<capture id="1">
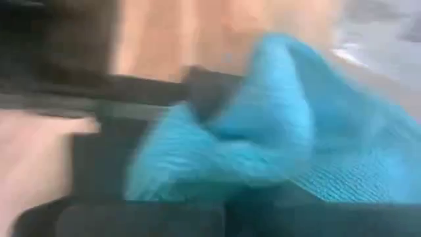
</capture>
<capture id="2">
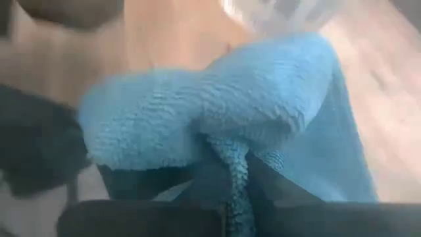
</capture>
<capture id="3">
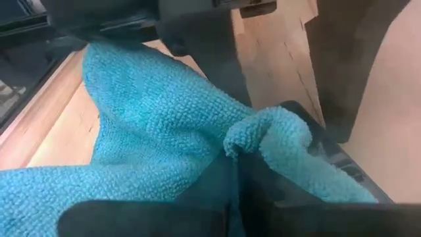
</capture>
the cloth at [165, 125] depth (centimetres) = 10.3
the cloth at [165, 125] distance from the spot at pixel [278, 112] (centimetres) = 5.2
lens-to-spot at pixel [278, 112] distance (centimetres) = 9.2
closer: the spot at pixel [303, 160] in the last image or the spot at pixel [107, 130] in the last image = spot at pixel [303, 160] in the last image
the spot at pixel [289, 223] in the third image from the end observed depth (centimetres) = 4.8
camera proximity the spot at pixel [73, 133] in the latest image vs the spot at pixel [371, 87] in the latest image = spot at pixel [371, 87] in the latest image
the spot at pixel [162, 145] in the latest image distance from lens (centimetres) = 10.6
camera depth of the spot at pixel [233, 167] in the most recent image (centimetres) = 8.9
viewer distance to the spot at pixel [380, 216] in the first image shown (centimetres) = 3.6
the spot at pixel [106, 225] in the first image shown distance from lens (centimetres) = 3.6
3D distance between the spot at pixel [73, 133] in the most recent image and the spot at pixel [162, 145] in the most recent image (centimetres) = 8.6
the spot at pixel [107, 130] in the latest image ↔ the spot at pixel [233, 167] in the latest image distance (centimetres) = 7.3
